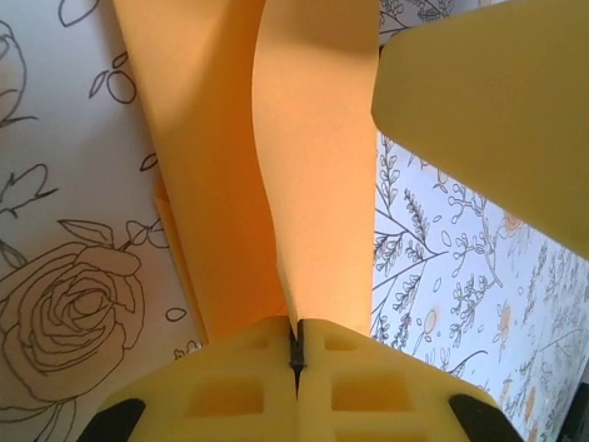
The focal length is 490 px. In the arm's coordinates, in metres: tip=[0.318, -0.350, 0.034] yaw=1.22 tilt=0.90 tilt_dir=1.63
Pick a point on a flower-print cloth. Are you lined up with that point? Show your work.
Flower-print cloth: pixel (484, 298)
Going straight down, the gripper lands at: (262, 329)
Error right in the image ≈ 0.152 m
Error up in the image ≈ -0.046 m (measured parallel to the ground, though from here the point appears above the landing spot)
Image right, in the arm's axes = (cos(yaw), sin(yaw)) = (cos(1.22), sin(1.22)) = (0.344, 0.939)
Image up, in the arm's axes = (-sin(yaw), cos(yaw)) = (-0.939, 0.344)
Move = error right × image right + error up × image up = 0.152 × (0.344, 0.939) + (-0.046) × (-0.939, 0.344) = (0.095, 0.127) m
Goal = tip + move = (0.318, -0.350) + (0.095, 0.127) = (0.413, -0.223) m
Distance to move = √(0.095² + 0.127²) = 0.159 m
Lined up (within 0.02 m)? 0.159 ≥ 0.02, so no
